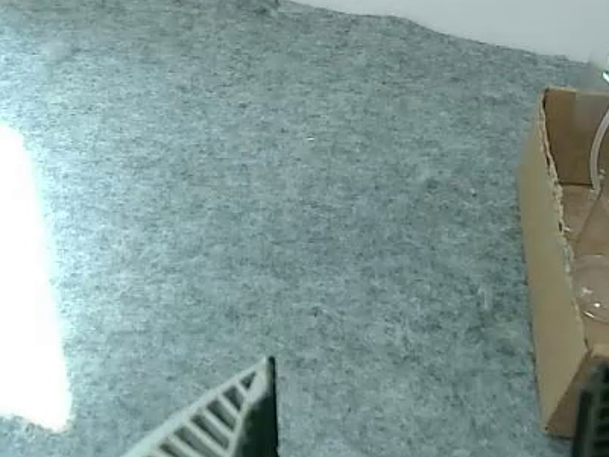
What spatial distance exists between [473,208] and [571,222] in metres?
0.05

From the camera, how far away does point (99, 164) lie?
13.75 inches

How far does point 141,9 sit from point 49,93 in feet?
0.35

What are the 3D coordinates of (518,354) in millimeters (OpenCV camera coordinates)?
(86, 51, 270)

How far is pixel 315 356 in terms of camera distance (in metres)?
0.27

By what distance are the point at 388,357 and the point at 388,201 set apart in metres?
0.10

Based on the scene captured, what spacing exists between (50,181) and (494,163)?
224 mm

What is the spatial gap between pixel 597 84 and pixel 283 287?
158 mm

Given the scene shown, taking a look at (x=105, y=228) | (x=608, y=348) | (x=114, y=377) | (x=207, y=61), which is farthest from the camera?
(x=207, y=61)

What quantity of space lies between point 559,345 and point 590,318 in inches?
2.22

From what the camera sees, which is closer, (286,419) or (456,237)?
(286,419)

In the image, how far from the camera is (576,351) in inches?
8.52

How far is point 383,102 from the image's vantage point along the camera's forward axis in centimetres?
39.9

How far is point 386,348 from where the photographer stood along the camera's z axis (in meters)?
0.27

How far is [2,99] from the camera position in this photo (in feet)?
1.27

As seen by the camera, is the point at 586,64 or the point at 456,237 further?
the point at 586,64

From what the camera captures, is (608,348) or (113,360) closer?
(608,348)

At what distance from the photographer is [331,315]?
0.926ft

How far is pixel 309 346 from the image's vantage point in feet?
0.89

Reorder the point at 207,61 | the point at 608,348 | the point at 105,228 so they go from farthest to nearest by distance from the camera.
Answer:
the point at 207,61, the point at 105,228, the point at 608,348

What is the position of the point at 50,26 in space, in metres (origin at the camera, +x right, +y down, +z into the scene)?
(-0.156, -0.125, 0.445)

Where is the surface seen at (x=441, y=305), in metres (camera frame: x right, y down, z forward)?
(0.058, 0.033, 0.288)

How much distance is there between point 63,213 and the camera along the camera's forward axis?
0.32 metres
